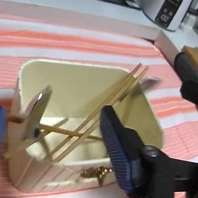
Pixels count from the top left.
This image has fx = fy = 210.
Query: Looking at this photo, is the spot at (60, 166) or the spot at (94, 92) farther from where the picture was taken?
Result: the spot at (94, 92)
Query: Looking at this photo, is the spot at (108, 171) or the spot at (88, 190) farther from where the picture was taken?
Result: the spot at (88, 190)
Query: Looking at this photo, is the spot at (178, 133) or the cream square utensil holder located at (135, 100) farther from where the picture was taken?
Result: the spot at (178, 133)
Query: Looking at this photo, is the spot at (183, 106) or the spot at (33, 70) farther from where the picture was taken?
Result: the spot at (183, 106)
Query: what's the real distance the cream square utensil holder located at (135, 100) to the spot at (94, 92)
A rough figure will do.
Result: 6cm
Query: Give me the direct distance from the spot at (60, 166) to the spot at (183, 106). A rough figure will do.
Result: 41cm
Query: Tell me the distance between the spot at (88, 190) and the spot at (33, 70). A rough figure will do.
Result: 19cm
